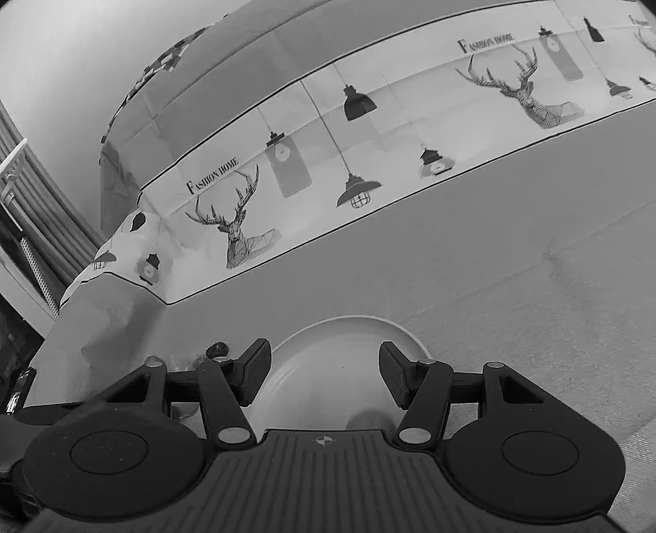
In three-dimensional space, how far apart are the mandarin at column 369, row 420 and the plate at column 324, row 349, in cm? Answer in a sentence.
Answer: The mandarin at column 369, row 420 and the plate at column 324, row 349 sit about 10.8 cm from each other.
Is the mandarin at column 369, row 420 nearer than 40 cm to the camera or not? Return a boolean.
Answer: True
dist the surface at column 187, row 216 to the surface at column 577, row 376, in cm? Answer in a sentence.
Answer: Measured point to point, the surface at column 187, row 216 and the surface at column 577, row 376 are 70.7 cm apart.
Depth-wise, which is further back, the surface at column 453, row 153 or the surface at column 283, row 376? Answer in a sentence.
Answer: Of the two, the surface at column 453, row 153 and the surface at column 283, row 376, the farther is the surface at column 453, row 153.
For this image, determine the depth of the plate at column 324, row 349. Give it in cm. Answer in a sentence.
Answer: The photo places the plate at column 324, row 349 at a depth of 30.6 cm.
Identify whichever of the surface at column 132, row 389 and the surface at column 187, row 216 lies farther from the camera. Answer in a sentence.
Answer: Of the surface at column 132, row 389 and the surface at column 187, row 216, the more remote from the camera is the surface at column 187, row 216.
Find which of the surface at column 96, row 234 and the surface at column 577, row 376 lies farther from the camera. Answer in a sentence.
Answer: Ranking the surface at column 96, row 234 and the surface at column 577, row 376 by depth, the farther comes out as the surface at column 96, row 234.
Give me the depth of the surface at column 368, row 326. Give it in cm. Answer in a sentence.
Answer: Judging by eye, the surface at column 368, row 326 is 28.4 cm from the camera.
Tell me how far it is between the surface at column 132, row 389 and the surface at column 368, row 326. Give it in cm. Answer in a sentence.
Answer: From the surface at column 132, row 389 to the surface at column 368, row 326 it is 23.3 cm.
